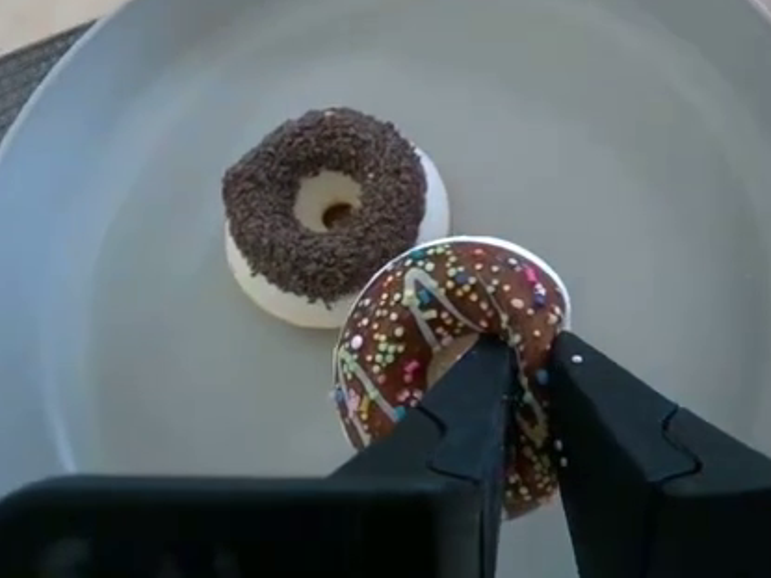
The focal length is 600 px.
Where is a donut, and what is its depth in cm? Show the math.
Position in the image: (333, 196)
Edges: (238, 286), (407, 140)
Apparent size = sqrt((407 - 238)^2 + (286 - 140)^2) = 223 px
Physical size ≈ 4.9 cm
Depth = focal length * physical size / apparent size = 600 * 4.9 / 223 = 13.2 cm
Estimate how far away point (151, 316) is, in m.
0.14
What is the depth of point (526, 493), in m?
0.10
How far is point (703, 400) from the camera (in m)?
0.13
